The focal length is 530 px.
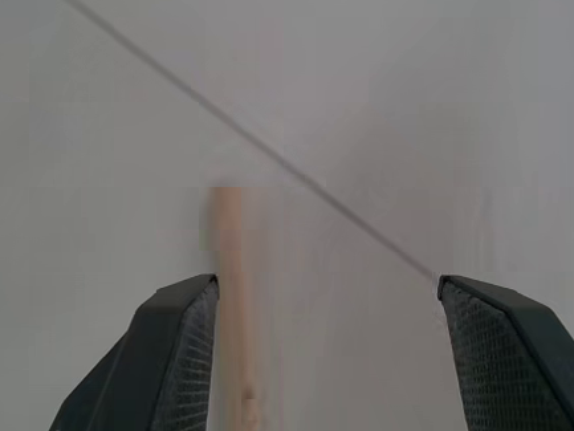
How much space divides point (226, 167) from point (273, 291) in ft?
0.141

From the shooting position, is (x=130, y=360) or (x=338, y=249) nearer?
(x=130, y=360)

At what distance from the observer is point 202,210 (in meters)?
0.164

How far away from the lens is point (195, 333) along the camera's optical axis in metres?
0.079

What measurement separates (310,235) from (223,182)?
3.3cm

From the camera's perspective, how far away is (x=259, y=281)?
0.162 m

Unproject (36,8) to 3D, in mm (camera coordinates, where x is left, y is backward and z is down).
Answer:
(80, -170, -66)

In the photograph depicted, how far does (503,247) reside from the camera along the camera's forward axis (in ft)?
0.634

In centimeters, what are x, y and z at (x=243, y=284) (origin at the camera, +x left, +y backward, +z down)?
(1.3, -16.0, 2.1)

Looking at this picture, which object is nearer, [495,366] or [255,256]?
[495,366]

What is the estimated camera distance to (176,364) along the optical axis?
68mm

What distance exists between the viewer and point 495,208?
198 millimetres

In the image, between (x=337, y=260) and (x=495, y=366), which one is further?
(x=337, y=260)

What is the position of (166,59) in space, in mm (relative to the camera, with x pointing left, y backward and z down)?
(40, -178, -52)

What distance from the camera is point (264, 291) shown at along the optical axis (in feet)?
0.529

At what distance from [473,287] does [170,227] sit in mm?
97

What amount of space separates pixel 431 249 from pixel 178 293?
4.74 inches

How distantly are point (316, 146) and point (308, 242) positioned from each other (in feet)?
0.115

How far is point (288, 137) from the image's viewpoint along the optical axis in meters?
0.182

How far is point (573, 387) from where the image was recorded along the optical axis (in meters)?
0.062

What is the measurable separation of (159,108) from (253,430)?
10.4 centimetres
